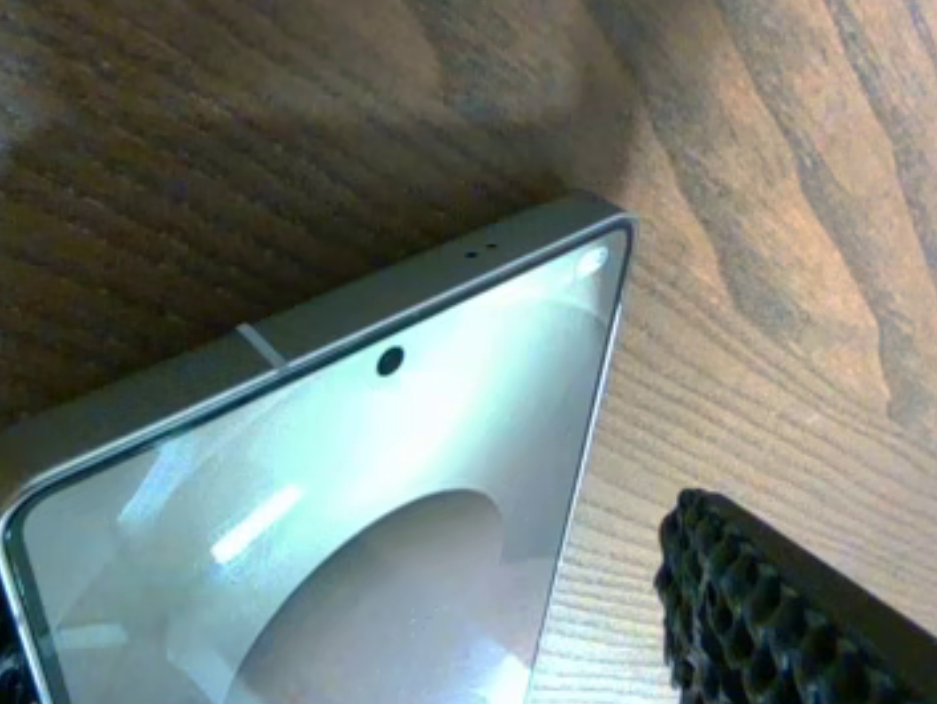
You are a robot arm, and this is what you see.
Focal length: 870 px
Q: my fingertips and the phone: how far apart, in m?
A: 0.009 meters
